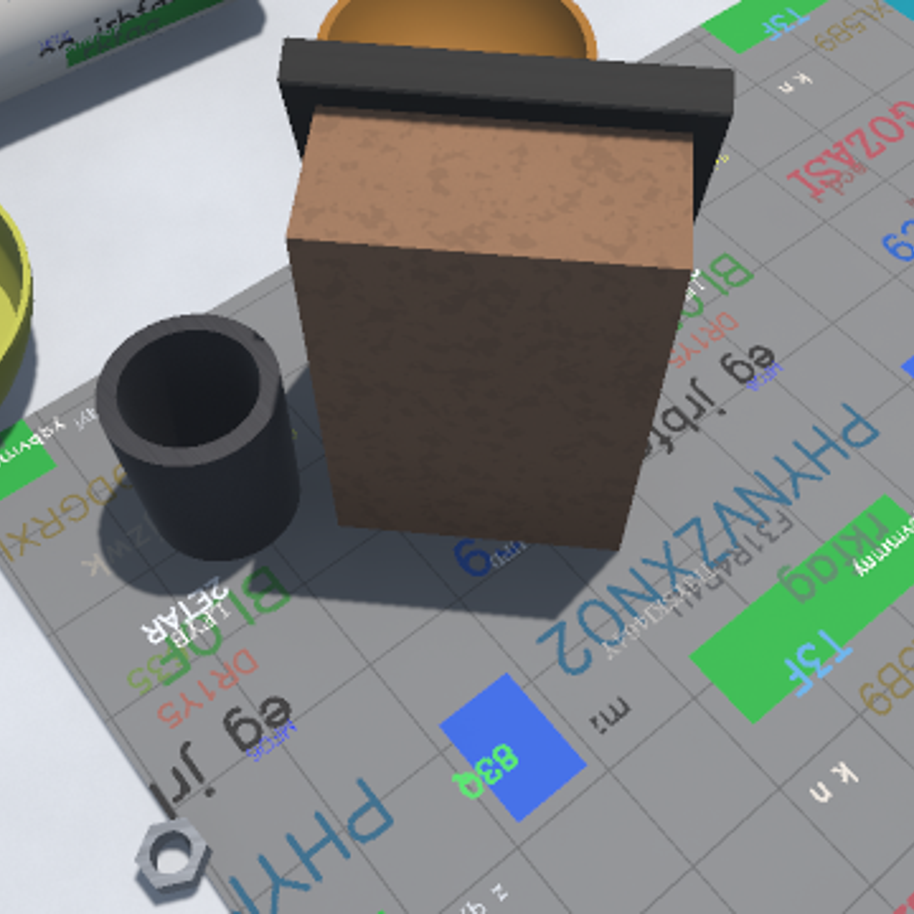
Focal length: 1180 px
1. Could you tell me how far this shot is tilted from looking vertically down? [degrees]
About 31°.
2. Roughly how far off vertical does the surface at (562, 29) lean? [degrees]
About 21°.
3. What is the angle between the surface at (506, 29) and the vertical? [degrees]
About 38°.
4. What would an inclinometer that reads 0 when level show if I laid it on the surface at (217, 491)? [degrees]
About 89°.
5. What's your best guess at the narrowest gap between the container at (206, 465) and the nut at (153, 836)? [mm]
About 62 millimetres.
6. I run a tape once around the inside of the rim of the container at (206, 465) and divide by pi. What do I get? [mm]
About 31 millimetres.
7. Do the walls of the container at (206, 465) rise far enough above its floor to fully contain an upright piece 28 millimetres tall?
Yes.
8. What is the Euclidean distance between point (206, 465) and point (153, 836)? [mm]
About 77 millimetres.
